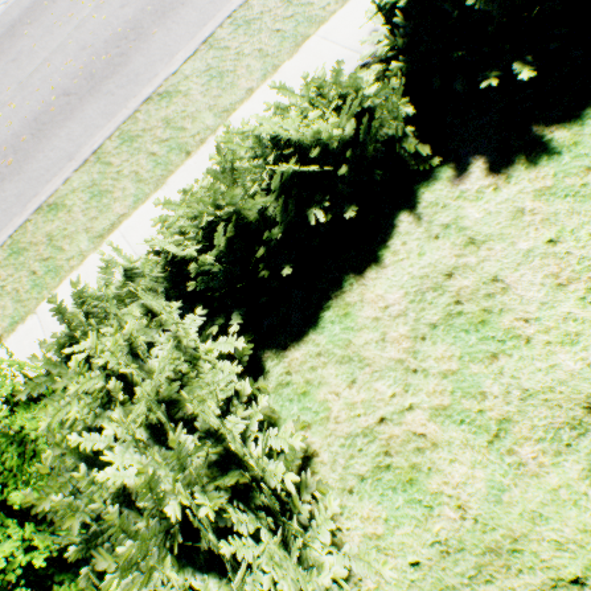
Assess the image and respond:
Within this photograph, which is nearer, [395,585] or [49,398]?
[395,585]

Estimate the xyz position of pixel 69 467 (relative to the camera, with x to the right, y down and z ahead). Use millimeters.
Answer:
(-2246, 1698, 4048)

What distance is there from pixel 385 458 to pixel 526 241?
2360 millimetres

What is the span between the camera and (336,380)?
4191mm

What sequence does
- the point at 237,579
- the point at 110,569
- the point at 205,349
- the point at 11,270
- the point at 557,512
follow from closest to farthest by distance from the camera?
the point at 237,579
the point at 110,569
the point at 557,512
the point at 205,349
the point at 11,270

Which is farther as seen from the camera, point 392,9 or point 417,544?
point 392,9

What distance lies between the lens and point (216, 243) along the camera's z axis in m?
4.16

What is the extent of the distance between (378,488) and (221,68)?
6.31 m

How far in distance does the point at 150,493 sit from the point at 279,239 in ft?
8.40

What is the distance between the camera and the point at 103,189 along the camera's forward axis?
259 inches

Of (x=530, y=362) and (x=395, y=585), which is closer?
(x=395, y=585)

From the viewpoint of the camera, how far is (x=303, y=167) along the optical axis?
4.51 meters

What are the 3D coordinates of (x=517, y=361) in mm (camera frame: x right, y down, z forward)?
(1852, 553, 3711)

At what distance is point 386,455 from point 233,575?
1.64 m

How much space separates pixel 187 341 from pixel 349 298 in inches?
67.9

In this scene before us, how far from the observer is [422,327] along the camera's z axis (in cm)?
410

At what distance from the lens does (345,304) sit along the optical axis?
4.46m

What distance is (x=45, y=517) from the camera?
15.7ft

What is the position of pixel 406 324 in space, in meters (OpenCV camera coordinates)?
(1.05, 0.28, 4.16)

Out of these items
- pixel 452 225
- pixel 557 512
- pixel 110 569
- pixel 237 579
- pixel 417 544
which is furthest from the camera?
pixel 452 225

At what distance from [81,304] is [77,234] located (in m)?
2.75

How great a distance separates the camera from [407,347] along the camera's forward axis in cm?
407

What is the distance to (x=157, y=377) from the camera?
3866mm
